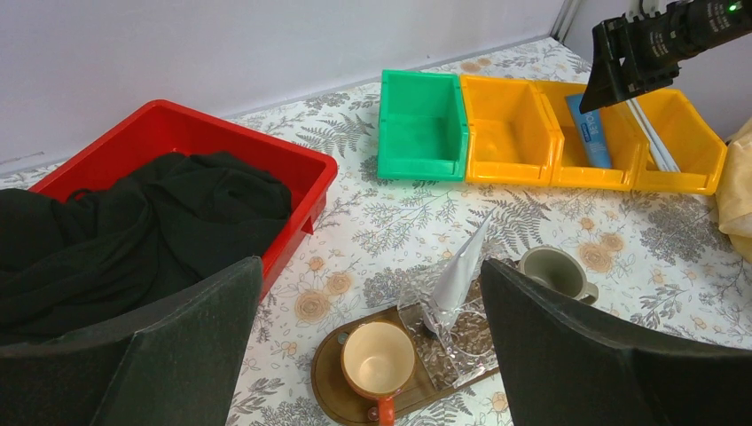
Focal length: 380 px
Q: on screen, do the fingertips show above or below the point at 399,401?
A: above
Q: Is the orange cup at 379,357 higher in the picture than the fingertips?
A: no
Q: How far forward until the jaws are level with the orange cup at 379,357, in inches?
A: 1.4
